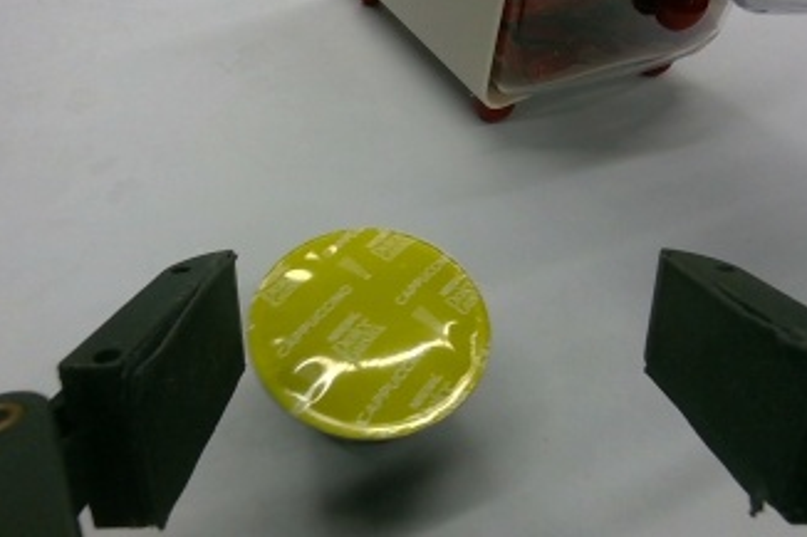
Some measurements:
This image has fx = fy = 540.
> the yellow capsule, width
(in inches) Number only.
1.9
